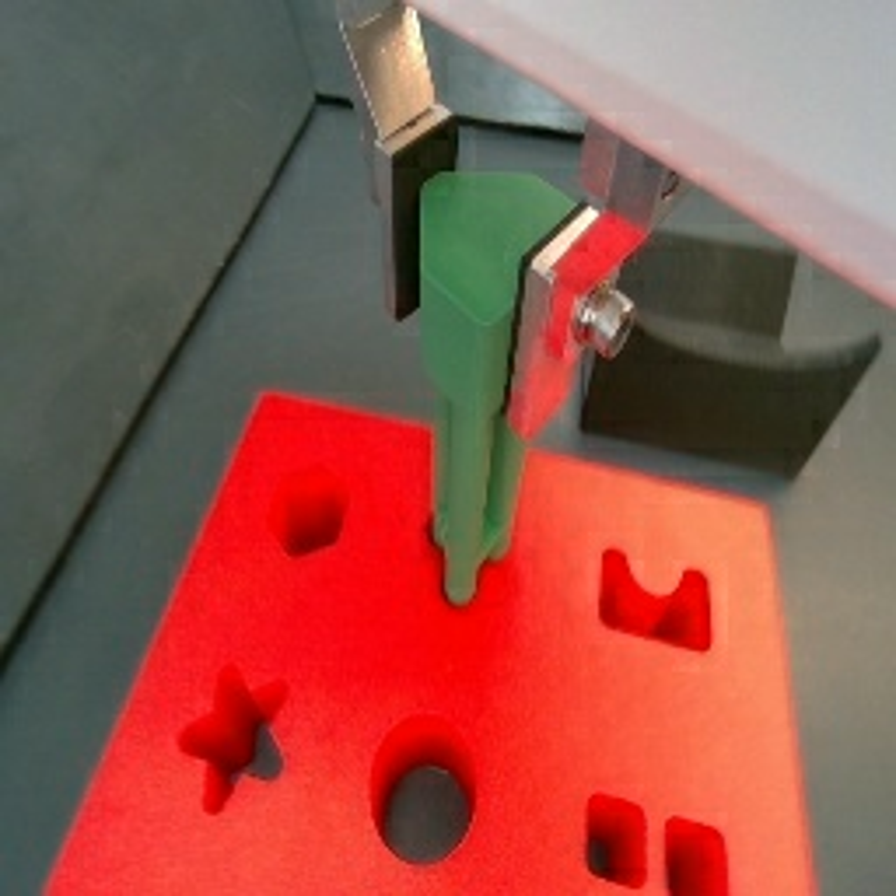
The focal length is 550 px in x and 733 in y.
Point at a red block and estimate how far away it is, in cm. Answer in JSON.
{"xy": [603, 733], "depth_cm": 18.6}
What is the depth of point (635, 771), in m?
0.180
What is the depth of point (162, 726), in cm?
18.8
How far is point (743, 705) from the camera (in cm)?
19.0
